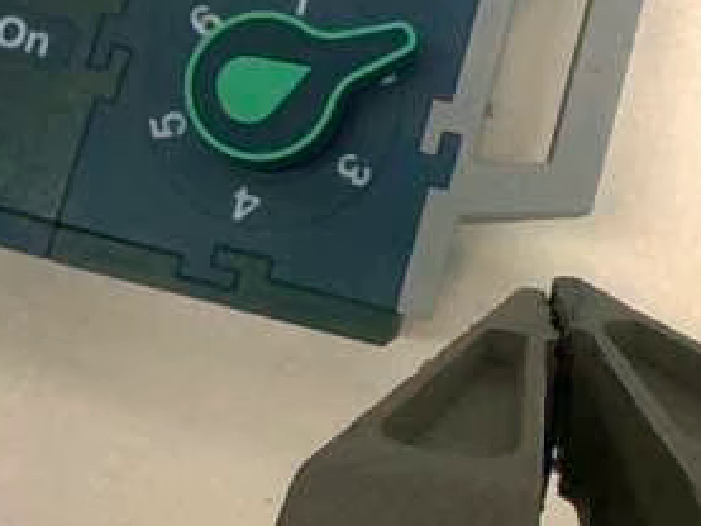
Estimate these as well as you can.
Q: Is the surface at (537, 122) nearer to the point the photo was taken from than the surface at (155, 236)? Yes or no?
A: No
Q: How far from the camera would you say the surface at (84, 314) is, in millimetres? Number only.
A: 396
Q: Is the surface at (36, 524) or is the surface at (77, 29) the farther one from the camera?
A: surface at (36, 524)
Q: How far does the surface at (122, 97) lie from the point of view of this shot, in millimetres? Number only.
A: 320
